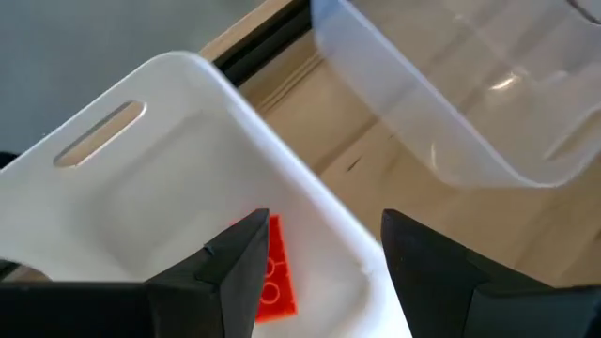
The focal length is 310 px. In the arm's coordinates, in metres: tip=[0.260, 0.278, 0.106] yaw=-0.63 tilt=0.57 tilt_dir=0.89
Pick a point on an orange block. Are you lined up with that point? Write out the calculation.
Orange block: pixel (278, 301)
Spot straight below the gripper: (312, 232)
Offset right in the picture ≈ -0.023 m
Offset up in the picture ≈ -0.044 m
Picture right, in the arm's axes = (cos(yaw), sin(yaw)) = (cos(-0.63), sin(-0.63)) = (0.808, -0.589)
Picture up, in the arm's axes = (-sin(yaw), cos(yaw)) = (0.589, 0.808)
Move = offset right × picture right + offset up × picture up = -0.023 × (0.808, -0.589) + (-0.044) × (0.589, 0.808) = (-0.044, -0.022) m
Goal = tip + move = (0.260, 0.278) + (-0.044, -0.022) = (0.216, 0.256) m
Distance to move = √((-0.044)² + (-0.022)²) = 0.049 m
Lined up (within 0.02 m)? 0.049 ≥ 0.02, so no
